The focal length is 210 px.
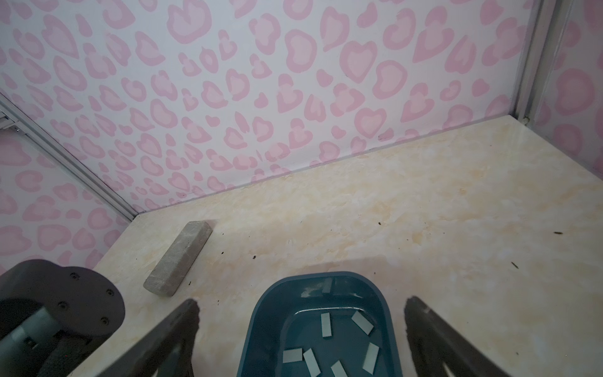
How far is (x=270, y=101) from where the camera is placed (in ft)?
1.652

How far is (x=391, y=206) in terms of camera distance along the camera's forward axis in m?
0.381

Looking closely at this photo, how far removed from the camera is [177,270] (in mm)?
439

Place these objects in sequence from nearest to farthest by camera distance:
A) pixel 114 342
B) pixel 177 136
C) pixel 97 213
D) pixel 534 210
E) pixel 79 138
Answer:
1. pixel 534 210
2. pixel 114 342
3. pixel 177 136
4. pixel 79 138
5. pixel 97 213

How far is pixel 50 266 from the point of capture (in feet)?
0.475

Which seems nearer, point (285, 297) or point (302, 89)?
point (285, 297)

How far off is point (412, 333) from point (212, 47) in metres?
0.546

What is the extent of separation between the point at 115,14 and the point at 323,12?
42.6 cm

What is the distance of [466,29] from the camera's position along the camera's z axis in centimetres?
38.2

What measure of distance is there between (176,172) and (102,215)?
0.340m

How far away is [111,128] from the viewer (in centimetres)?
60.0

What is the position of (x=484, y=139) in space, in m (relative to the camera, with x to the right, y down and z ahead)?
(0.356, -0.090, 0.408)

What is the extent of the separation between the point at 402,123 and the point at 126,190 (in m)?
0.907

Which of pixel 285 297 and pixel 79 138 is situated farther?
pixel 79 138

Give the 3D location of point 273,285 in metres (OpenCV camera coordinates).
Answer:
(-0.035, 0.119, 0.280)

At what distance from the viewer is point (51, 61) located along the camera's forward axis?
19.72 inches

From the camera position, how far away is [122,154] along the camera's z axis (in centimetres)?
65.0

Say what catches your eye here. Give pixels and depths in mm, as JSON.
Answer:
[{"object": "staples", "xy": [326, 323], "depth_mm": 280}]
